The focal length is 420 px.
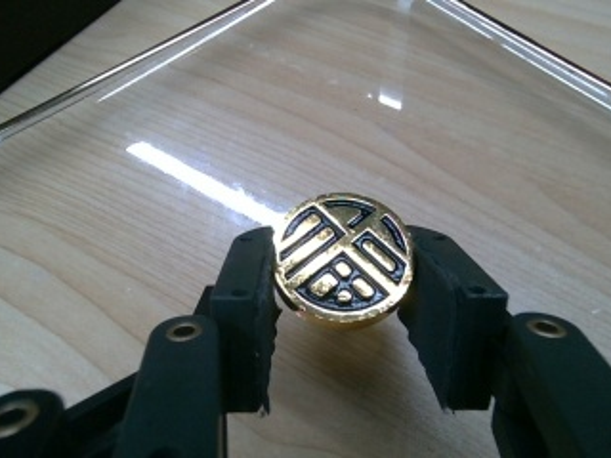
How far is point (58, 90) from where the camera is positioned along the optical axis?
17.7 centimetres

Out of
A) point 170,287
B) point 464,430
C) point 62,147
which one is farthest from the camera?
point 62,147

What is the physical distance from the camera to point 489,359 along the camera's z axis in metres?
0.073

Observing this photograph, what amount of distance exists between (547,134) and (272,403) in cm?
13.9

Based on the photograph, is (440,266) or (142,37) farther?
(142,37)

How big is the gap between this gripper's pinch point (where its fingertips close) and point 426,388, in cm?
4.5

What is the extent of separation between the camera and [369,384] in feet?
0.378

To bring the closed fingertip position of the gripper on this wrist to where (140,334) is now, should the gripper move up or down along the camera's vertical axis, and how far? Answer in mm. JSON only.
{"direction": "down", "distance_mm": 25}

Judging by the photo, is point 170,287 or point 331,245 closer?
point 331,245

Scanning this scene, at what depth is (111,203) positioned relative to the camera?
0.483 feet

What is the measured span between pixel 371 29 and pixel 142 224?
134mm

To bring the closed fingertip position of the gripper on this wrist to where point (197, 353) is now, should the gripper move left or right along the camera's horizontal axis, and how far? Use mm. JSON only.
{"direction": "left", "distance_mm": 24}

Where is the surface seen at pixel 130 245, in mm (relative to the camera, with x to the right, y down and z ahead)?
(-59, 5, 139)

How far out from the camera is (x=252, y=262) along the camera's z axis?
0.083 metres

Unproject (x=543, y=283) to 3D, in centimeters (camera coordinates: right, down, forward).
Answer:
(7.4, 1.7, 12.9)

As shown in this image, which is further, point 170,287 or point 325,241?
point 170,287

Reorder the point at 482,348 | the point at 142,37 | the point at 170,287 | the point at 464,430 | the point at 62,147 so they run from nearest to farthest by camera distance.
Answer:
the point at 482,348 < the point at 464,430 < the point at 170,287 < the point at 62,147 < the point at 142,37

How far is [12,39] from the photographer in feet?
0.561

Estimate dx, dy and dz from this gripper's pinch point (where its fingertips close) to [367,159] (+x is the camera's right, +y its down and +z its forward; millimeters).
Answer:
(15, -32, 42)

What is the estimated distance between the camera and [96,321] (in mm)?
126

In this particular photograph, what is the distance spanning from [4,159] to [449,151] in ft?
0.559

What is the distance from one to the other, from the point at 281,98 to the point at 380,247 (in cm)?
10.4

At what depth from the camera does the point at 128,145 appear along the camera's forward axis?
0.161 m

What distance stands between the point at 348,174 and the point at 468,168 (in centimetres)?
4.4

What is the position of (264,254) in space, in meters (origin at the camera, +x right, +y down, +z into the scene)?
(-0.009, 0.005, 0.087)

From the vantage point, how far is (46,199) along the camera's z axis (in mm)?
149

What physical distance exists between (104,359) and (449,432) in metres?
0.098
